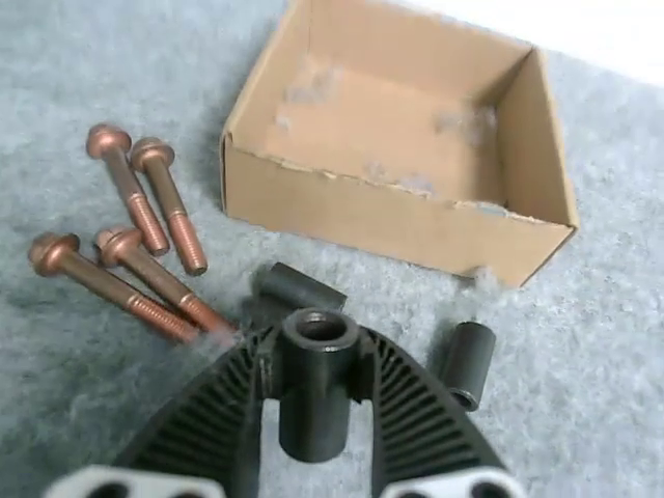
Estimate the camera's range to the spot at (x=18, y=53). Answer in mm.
approx. 265 mm

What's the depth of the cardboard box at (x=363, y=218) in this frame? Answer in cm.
approx. 20.5 cm

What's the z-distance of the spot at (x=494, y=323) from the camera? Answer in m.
approx. 0.219 m

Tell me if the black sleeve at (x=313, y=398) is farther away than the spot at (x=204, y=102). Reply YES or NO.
NO

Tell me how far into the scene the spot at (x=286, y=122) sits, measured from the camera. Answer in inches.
approx. 10.6 in

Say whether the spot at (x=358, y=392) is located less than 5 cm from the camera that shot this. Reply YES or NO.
NO

